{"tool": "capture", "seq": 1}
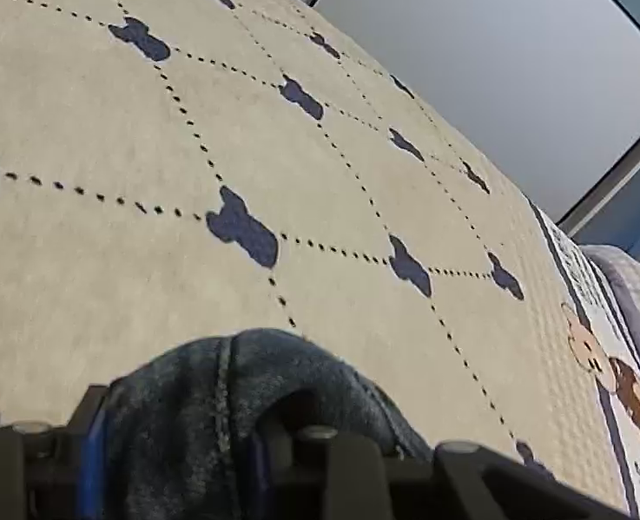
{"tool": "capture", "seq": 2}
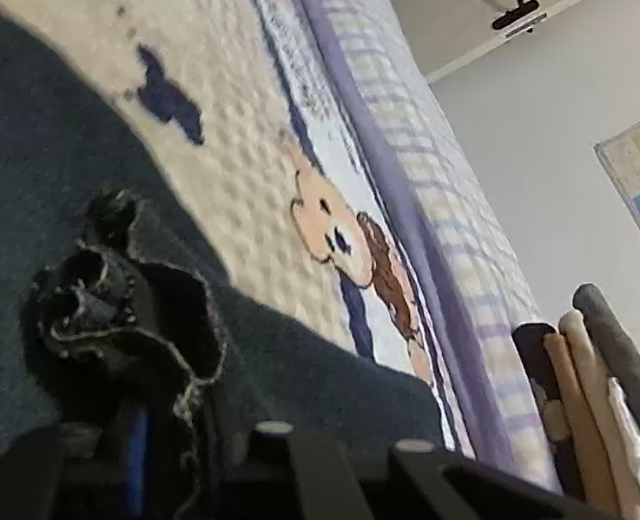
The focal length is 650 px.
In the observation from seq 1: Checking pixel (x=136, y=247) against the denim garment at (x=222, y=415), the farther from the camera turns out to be pixel (x=136, y=247).
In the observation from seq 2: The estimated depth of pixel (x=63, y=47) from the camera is 0.256 metres.
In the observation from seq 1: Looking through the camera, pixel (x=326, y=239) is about 0.508 metres away.
